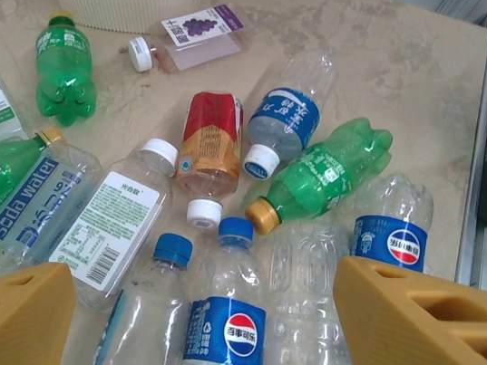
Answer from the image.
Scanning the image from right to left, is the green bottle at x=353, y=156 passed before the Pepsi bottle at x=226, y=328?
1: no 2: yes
2
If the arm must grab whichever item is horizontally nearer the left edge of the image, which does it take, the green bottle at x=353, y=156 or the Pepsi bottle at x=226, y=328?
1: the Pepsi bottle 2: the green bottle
1
